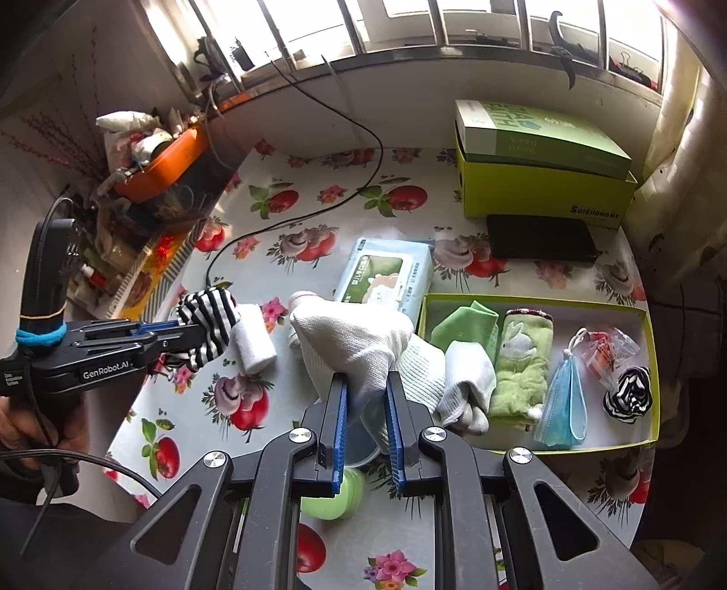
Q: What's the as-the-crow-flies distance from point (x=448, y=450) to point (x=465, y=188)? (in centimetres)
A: I'd say 34.8 cm.
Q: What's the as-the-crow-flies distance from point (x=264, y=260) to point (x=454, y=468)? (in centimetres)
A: I'd say 43.6 cm.
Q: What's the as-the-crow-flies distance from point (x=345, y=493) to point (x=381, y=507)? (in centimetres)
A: I'd say 6.6 cm.
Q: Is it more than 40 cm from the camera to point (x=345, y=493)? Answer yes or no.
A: No.
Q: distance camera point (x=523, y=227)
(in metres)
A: Close to 0.328 m.
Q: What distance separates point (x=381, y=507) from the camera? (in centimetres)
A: Roughly 22.3 cm.
